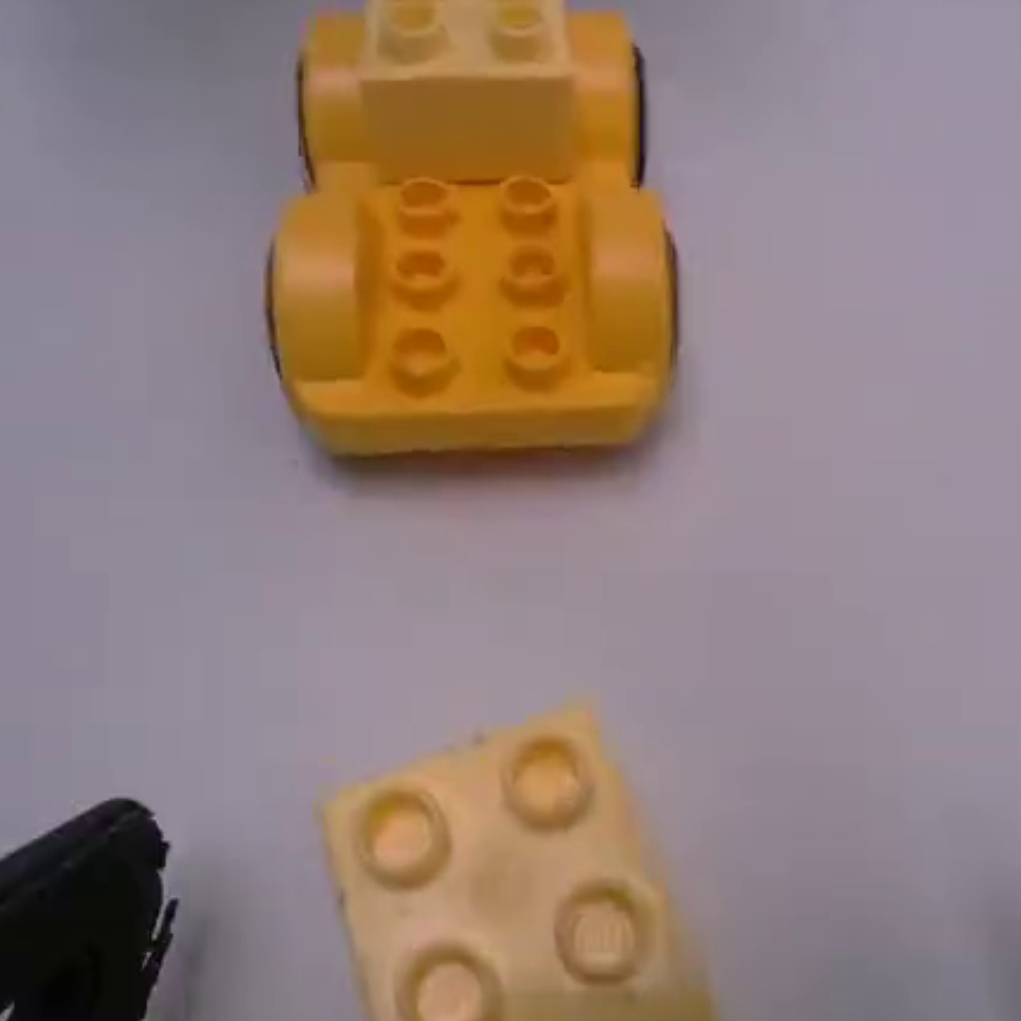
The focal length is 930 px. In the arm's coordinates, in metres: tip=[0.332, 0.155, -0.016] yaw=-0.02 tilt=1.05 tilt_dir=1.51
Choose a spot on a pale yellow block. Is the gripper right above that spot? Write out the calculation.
Pale yellow block: at (515, 925)
Where the gripper would land: (609, 857)
Offset right in the image ≈ -0.010 m
Offset up in the image ≈ -0.006 m
Image right, in the arm's axes = (cos(yaw), sin(yaw)) = (cos(-0.02), sin(-0.02)) = (1.000, -0.020)
Image up, in the arm's axes = (-sin(yaw), cos(yaw)) = (0.020, 1.000)
Move = offset right · image right + offset up · image up = -0.010 · (1.000, -0.020) + (-0.006) · (0.020, 1.000) = (-0.010, -0.006) m
New position = tip + move = (0.332, 0.155) + (-0.010, -0.006) = (0.322, 0.149) m
Distance to move = √((-0.010)² + (-0.006)²) = 0.012 m
Lined up (within 0.02 m)? 0.012 < 0.02, so yes
